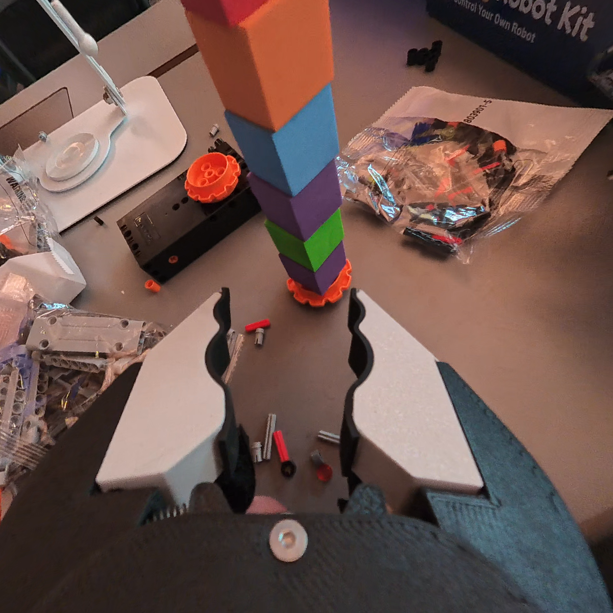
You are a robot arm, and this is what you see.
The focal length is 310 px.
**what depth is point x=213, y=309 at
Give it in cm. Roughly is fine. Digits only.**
11

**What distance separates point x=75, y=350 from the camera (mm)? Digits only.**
188

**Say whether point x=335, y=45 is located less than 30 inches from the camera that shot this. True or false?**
true

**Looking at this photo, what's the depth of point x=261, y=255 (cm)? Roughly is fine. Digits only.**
22

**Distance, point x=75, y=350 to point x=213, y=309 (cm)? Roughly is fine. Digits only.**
14

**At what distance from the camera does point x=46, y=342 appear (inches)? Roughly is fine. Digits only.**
8

